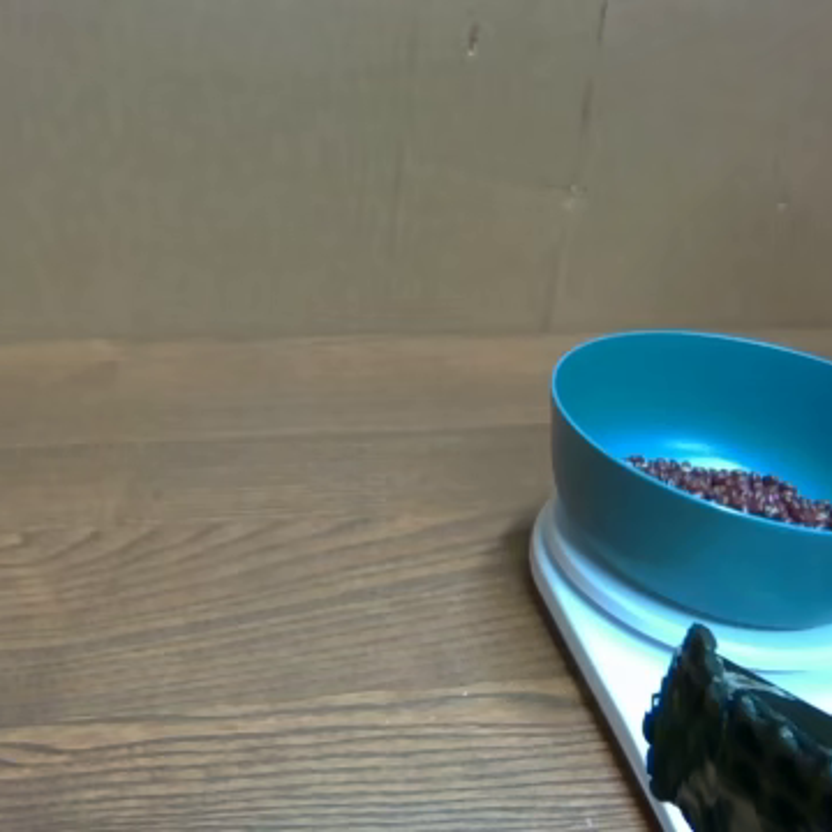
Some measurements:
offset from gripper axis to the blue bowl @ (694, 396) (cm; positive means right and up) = 19.8, -8.9
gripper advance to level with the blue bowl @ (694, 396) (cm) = 28.6
